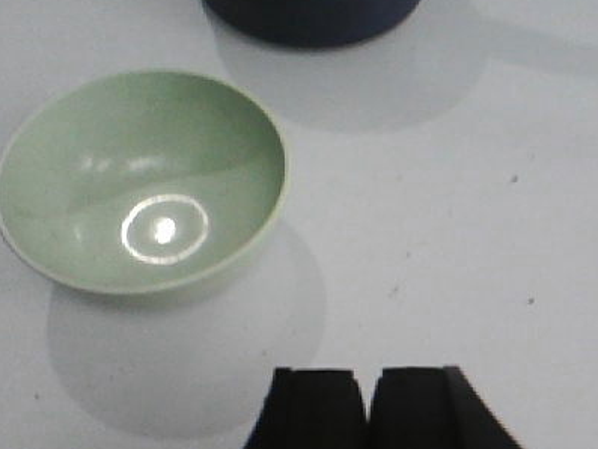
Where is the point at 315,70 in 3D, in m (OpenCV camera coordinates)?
(0.011, -0.099, 0.475)

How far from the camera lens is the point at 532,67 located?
18.66 inches

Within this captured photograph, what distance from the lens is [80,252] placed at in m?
0.401

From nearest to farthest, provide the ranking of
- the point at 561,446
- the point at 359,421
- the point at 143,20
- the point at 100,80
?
1. the point at 359,421
2. the point at 561,446
3. the point at 100,80
4. the point at 143,20

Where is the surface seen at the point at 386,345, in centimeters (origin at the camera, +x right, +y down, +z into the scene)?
(4.3, 6.0, 36.6)

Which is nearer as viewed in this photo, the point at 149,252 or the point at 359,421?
the point at 359,421

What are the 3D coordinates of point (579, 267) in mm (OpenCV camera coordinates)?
(150, 23, 390)

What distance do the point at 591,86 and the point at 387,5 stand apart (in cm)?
14.0

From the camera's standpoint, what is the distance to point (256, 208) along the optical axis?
40.5cm

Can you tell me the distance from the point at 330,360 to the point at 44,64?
0.264 meters

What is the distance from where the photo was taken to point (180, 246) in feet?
1.316

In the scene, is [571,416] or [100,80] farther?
[100,80]

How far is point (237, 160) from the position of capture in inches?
16.36

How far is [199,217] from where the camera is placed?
412 millimetres

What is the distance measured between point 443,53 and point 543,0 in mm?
92

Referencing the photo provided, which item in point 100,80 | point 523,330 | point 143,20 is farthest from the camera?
point 143,20

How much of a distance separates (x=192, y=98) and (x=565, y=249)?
0.219 m

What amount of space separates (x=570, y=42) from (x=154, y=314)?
32.2 cm

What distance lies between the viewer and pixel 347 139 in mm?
441

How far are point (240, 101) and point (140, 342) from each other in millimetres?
132

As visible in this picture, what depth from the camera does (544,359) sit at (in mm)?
361

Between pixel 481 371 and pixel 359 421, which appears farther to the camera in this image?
pixel 481 371

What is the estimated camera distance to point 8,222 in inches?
13.72
